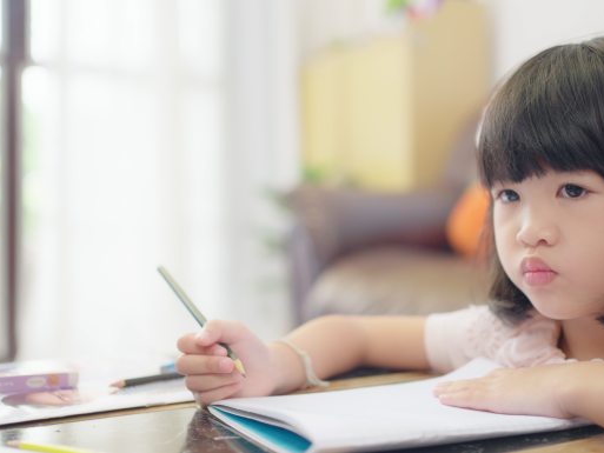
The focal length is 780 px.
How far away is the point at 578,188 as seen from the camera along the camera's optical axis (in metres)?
0.66

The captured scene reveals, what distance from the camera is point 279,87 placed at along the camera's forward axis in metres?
3.29

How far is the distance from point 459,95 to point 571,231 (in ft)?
7.66

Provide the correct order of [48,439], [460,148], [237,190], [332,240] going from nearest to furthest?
1. [48,439]
2. [332,240]
3. [460,148]
4. [237,190]

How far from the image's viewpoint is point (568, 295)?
2.20ft

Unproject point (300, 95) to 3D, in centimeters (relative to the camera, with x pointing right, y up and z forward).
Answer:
(-1, 57, 343)

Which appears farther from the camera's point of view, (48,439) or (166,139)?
(166,139)

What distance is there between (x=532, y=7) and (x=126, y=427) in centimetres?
243

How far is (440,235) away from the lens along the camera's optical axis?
2363mm

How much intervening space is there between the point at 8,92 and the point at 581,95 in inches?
98.3

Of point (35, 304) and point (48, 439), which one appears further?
point (35, 304)

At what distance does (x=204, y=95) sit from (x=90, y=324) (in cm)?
99

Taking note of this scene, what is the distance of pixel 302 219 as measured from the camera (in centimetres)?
220

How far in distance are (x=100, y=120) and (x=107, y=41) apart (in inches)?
11.4

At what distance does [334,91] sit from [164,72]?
70cm

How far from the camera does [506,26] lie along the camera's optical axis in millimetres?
2833

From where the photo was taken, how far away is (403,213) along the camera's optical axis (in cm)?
230

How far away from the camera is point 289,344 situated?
803 millimetres

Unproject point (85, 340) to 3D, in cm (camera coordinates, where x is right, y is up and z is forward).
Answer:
(-78, -41, 282)

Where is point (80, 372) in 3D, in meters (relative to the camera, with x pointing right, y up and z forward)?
(-0.24, -0.16, 0.84)

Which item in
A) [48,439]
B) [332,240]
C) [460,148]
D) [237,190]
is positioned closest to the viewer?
[48,439]

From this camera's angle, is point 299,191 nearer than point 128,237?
Yes

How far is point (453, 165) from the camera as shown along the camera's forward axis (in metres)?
2.63
